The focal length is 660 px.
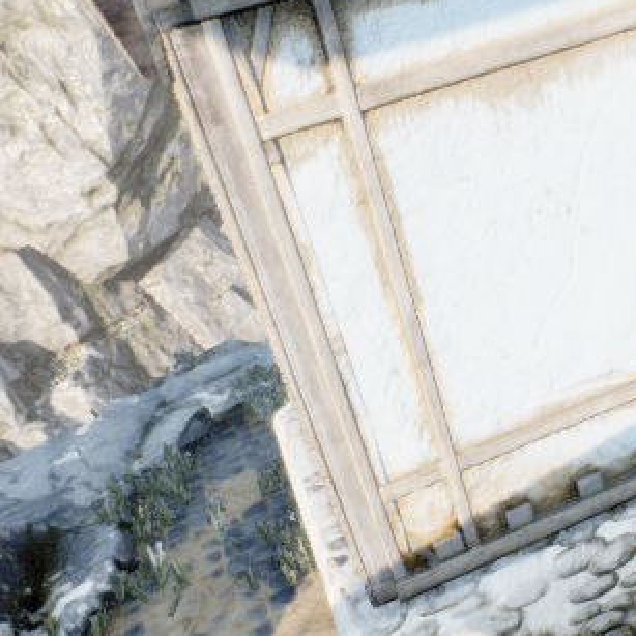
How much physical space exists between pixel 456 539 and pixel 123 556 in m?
4.18

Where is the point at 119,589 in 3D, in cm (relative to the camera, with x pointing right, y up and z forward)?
(-174, -245, 600)

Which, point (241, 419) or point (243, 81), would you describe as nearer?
point (243, 81)

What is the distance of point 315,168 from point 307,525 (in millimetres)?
2676

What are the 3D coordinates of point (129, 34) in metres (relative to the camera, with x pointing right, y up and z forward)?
(-0.84, 1.30, 3.34)

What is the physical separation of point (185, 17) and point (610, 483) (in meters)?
3.10

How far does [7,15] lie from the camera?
105ft

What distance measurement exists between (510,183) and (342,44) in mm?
951

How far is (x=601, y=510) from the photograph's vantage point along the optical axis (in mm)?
3520

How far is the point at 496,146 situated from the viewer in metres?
2.96

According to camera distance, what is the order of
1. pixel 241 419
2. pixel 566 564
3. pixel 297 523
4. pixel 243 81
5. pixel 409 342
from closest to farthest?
pixel 243 81 < pixel 409 342 < pixel 566 564 < pixel 297 523 < pixel 241 419

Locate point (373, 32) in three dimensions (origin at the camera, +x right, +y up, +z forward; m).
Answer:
(0.25, 1.14, 2.77)

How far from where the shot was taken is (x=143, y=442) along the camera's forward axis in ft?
28.9

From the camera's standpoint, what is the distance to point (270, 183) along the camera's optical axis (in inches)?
110

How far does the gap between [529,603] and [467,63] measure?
2730mm

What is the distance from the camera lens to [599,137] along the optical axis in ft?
9.97

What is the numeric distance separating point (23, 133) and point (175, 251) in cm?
788

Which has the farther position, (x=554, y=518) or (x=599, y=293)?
(x=554, y=518)

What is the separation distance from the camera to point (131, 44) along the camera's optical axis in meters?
3.66

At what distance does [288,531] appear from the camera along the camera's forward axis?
5.85 metres

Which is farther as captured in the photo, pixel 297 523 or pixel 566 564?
pixel 297 523

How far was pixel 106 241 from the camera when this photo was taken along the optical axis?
3226 centimetres

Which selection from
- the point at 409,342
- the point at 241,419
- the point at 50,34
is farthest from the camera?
the point at 50,34
